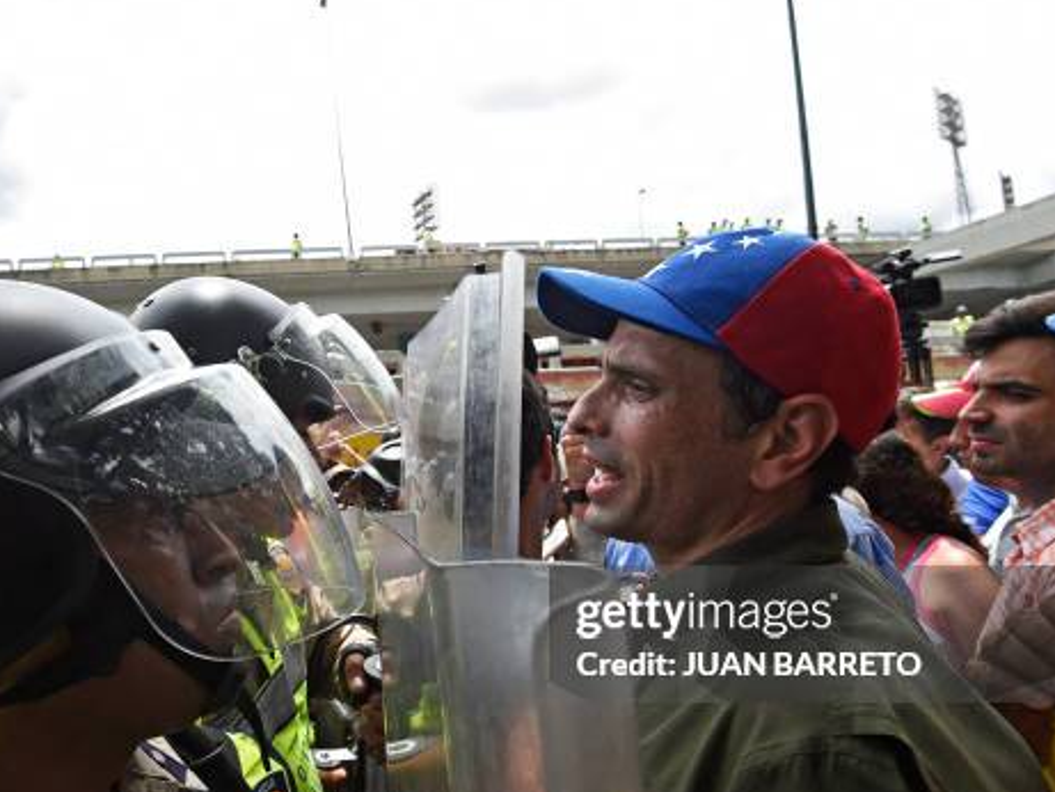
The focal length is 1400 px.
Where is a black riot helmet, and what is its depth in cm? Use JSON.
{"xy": [241, 339], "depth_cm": 170.7}
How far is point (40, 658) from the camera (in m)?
0.772
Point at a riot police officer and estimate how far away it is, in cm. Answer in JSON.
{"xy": [323, 420], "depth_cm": 174.2}
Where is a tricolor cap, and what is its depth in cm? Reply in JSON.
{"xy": [756, 317], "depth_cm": 84.8}
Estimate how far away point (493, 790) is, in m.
0.557
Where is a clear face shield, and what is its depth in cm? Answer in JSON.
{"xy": [143, 497], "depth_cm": 79.1}
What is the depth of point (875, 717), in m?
0.671
